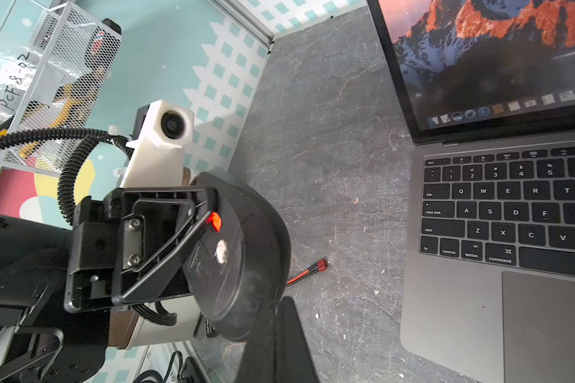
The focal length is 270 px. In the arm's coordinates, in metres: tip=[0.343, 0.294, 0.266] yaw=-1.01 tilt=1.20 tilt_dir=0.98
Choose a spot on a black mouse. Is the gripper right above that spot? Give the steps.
Black mouse: at (243, 252)
Going straight down, the gripper lands at: (475, 338)
Error right in the picture ≈ -0.012 m
Error up in the picture ≈ 0.024 m
Picture right, in the arm's axes = (cos(yaw), sin(yaw)) = (cos(-1.01), sin(-1.01)) = (0.532, -0.847)
Picture up, in the arm's axes = (-sin(yaw), cos(yaw)) = (0.847, 0.532)
Move = error right × picture right + error up × picture up = -0.012 × (0.532, -0.847) + 0.024 × (0.847, 0.532) = (0.014, 0.023) m
Goal = tip + move = (0.343, 0.294) + (0.014, 0.023) = (0.357, 0.317) m
Distance to move = √(0.014² + 0.023²) = 0.027 m
Lined up (within 0.02 m)? 0.027 ≥ 0.02, so no
